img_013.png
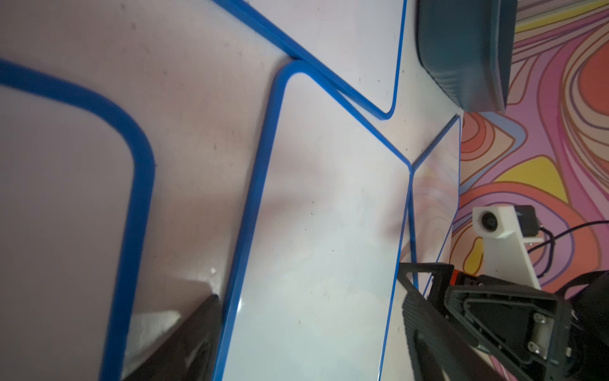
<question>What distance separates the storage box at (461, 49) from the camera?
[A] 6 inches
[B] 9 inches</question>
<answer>[B] 9 inches</answer>
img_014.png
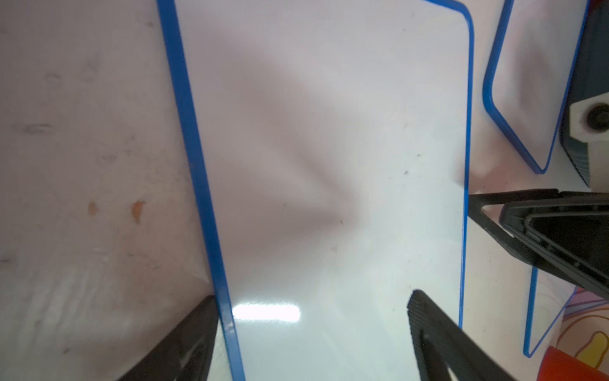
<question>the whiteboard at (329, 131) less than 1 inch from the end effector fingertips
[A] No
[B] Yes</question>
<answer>[A] No</answer>
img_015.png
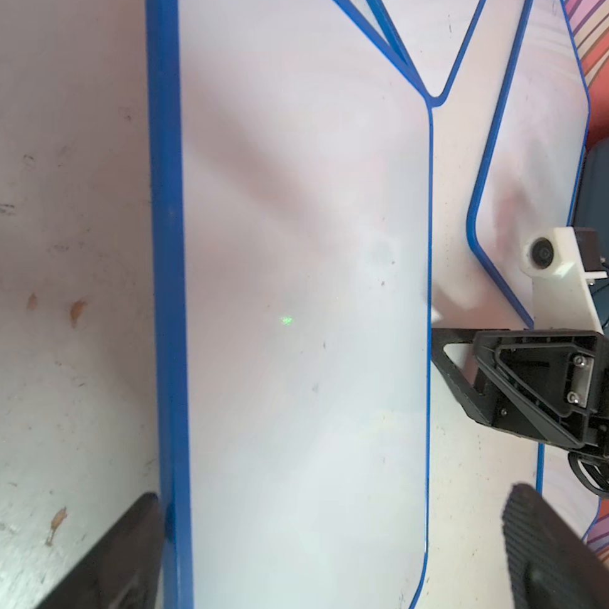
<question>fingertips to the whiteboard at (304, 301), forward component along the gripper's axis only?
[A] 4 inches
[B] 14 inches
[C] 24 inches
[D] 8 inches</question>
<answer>[A] 4 inches</answer>
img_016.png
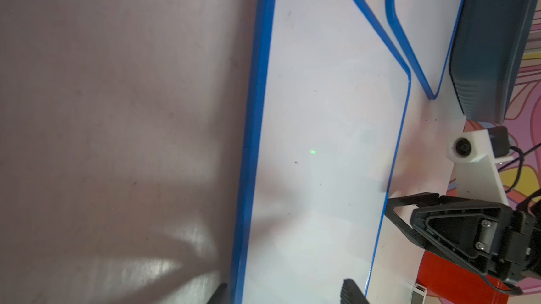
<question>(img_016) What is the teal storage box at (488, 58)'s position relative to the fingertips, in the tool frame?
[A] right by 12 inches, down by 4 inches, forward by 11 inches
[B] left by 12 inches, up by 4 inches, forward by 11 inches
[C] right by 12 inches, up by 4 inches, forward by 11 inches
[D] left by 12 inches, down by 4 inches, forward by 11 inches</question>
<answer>[C] right by 12 inches, up by 4 inches, forward by 11 inches</answer>
